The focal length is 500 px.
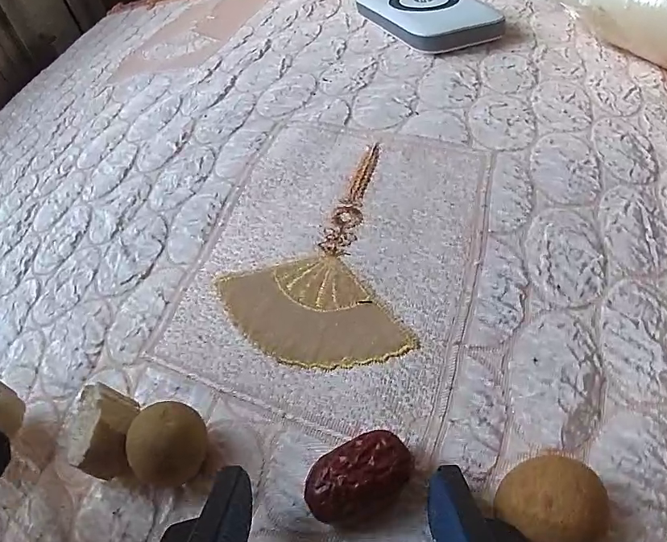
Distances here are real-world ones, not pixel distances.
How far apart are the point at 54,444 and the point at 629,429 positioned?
0.617 feet

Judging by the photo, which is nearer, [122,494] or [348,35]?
[122,494]

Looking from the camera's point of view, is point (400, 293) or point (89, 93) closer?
point (400, 293)

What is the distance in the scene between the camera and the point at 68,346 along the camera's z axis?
176 mm

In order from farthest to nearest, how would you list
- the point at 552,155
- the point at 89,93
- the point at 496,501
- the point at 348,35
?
the point at 89,93
the point at 348,35
the point at 552,155
the point at 496,501

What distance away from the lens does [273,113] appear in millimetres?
243

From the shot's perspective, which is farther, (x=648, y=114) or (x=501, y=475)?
(x=648, y=114)

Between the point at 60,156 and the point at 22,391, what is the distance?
176mm

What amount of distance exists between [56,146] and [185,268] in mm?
191

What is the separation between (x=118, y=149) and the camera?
0.262 meters

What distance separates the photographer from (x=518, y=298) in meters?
0.149

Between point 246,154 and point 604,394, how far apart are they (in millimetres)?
179

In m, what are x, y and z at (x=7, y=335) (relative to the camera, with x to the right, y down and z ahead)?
(-0.149, 0.023, 0.190)

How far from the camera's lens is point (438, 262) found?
0.541 feet

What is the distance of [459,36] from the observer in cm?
24.2

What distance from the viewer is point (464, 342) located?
144 mm

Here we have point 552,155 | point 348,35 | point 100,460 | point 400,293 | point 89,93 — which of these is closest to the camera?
point 100,460

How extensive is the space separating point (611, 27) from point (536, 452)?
22.7cm

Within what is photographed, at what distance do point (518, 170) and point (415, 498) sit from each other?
131 millimetres

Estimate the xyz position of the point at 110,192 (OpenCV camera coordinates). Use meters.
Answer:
(-0.114, -0.044, 0.237)

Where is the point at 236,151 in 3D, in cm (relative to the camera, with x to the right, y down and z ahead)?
(-4.6, -5.8, 23.0)

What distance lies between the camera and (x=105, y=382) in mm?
162

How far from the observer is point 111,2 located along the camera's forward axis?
596 millimetres
